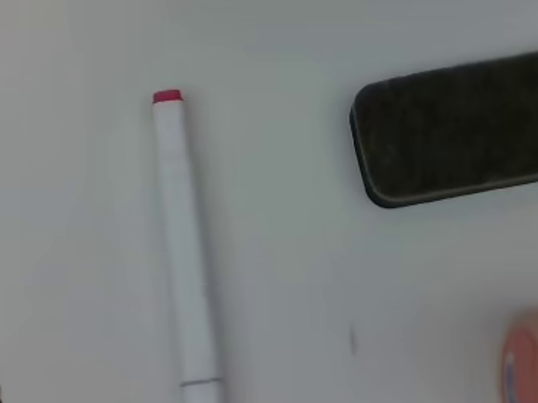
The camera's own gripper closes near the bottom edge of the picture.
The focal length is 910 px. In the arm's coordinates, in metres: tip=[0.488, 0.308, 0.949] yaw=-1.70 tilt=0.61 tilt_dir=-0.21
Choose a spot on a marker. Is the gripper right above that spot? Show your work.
Marker: at (186, 285)
Spot straight below the gripper: (242, 372)
Error right in the image ≈ -0.021 m
Error up in the image ≈ 0.033 m
Image right, in the arm's axes = (cos(yaw), sin(yaw)) = (cos(-1.70), sin(-1.70)) = (-0.129, -0.992)
Image up, in the arm's axes = (-sin(yaw), cos(yaw)) = (0.992, -0.129)
Move = error right × image right + error up × image up = -0.021 × (-0.129, -0.992) + 0.033 × (0.992, -0.129) = (0.035, 0.017) m
Goal = tip + move = (0.488, 0.308) + (0.035, 0.017) = (0.523, 0.325) m
Distance to move = √(0.035² + 0.017²) = 0.039 m
Lined up (within 0.02 m)? 0.039 ≥ 0.02, so no
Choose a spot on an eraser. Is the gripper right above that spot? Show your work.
Eraser: at (496, 123)
Spot straight below the gripper: (242, 372)
Error right in the image ≈ 0.100 m
Error up in the image ≈ 0.095 m
Image right, in the arm's axes = (cos(yaw), sin(yaw)) = (cos(-1.70), sin(-1.70)) = (-0.129, -0.992)
Image up, in the arm's axes = (-sin(yaw), cos(yaw)) = (0.992, -0.129)
Move = error right × image right + error up × image up = 0.100 × (-0.129, -0.992) + 0.095 × (0.992, -0.129) = (0.081, -0.111) m
Goal = tip + move = (0.488, 0.308) + (0.081, -0.111) = (0.569, 0.197) m
Distance to move = √(0.081² + (-0.111)²) = 0.137 m
Lined up (within 0.02 m)? 0.137 ≥ 0.02, so no
